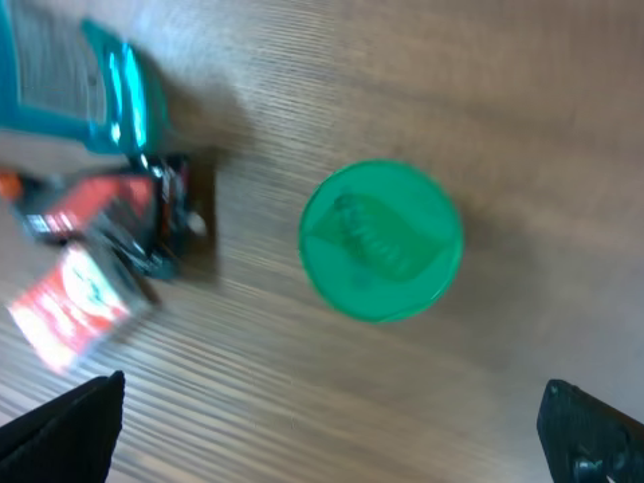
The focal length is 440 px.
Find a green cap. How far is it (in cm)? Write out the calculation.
Pixel: (380, 228)
Edge pixels: (322, 183), (438, 298)
Span in pixels = sqrt((438 - 322)^2 + (298 - 183)^2) = 163 px
True span: about 6.5 cm
Distance from the camera = focal length * true span / span in pixels = 440 * 6.5 / 163 = 17.5 cm
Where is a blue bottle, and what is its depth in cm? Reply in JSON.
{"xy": [19, 69], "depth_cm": 19.3}
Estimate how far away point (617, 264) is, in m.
0.232
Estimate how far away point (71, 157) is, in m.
0.294
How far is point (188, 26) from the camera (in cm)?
26.9
